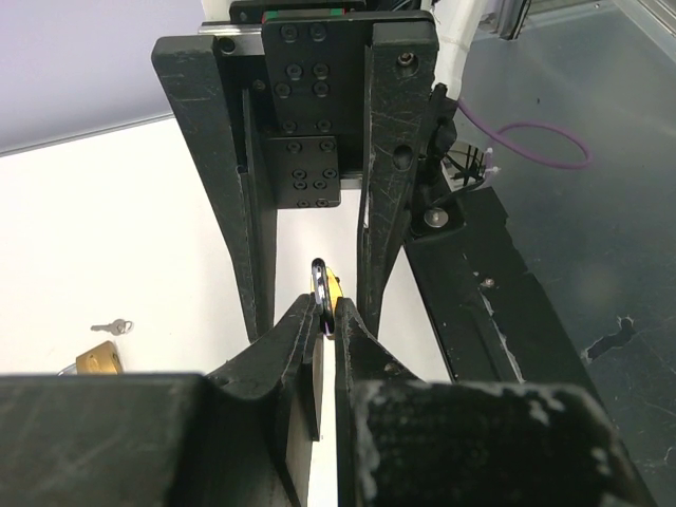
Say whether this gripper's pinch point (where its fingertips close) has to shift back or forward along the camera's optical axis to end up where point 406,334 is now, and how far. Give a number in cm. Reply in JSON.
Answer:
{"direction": "forward", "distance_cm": 31.3}

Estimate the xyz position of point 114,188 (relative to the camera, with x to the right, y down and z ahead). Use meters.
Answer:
(-0.338, -0.102, 0.608)

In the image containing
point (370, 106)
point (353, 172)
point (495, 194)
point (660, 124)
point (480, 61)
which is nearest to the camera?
point (370, 106)

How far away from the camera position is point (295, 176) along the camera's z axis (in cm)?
19.4

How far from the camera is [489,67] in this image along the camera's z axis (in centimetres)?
66.6

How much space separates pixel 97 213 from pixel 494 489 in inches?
26.30

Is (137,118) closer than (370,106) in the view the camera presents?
No

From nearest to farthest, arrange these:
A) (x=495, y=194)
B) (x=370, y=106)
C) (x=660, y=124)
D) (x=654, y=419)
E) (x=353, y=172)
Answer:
(x=370, y=106) → (x=353, y=172) → (x=654, y=419) → (x=495, y=194) → (x=660, y=124)

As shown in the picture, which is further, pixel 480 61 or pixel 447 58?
pixel 480 61

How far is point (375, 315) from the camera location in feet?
0.559

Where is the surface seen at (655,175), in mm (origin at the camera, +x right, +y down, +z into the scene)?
(413, -108, 540)

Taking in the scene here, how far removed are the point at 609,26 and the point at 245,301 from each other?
2.711 ft

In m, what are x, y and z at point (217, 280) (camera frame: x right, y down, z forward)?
(-0.157, 0.029, 0.516)

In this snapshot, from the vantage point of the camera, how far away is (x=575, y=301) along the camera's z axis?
464 millimetres

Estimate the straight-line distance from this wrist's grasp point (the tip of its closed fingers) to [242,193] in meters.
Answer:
0.054

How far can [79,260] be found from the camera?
1.800 ft

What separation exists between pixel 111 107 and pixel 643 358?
84.2cm

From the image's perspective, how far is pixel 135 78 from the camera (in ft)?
2.179

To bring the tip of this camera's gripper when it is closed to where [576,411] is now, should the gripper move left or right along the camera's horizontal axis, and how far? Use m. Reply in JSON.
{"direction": "right", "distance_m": 0.024}

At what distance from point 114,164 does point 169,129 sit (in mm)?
101

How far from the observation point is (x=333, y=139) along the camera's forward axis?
17.9cm

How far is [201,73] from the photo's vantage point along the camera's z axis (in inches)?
5.42

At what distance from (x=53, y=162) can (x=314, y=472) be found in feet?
2.013

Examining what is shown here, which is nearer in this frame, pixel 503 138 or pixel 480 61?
pixel 503 138

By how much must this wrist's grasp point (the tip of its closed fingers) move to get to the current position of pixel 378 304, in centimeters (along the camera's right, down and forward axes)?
(1.9, 0.3, 2.0)

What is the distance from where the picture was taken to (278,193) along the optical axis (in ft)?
0.670

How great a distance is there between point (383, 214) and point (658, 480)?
0.411m
